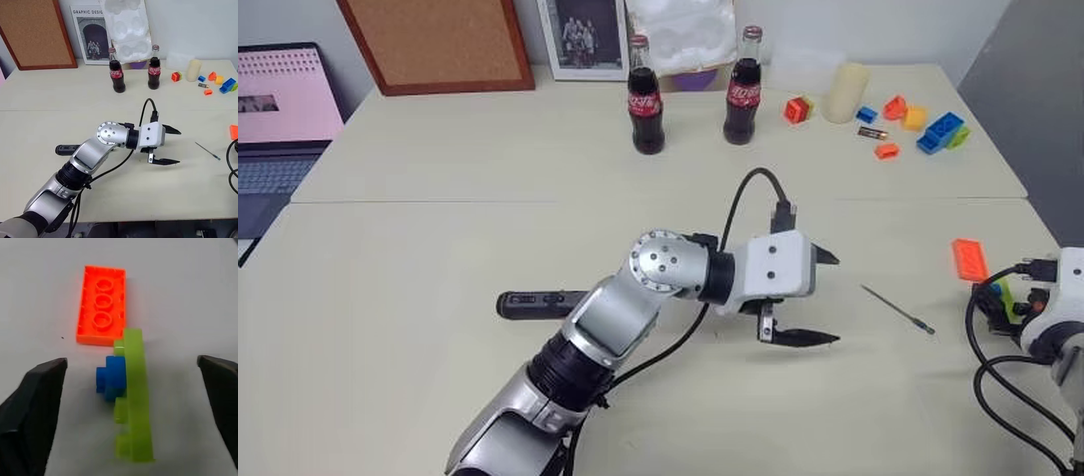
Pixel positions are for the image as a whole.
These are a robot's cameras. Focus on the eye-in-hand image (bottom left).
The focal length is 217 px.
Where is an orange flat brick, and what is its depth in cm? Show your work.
Pixel: (101, 306)
Endpoints: (80, 304), (125, 308)
Size in pixels = √((125 − 80)² + (308 − 304)²) = 45 px
Actual size ≈ 3.3 cm
Distance = focal length × actual size / size in pixels = 217 × 3.3 / 45 = 15.9 cm
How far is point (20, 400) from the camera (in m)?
0.07
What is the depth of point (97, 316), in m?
0.15
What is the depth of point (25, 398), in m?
0.07
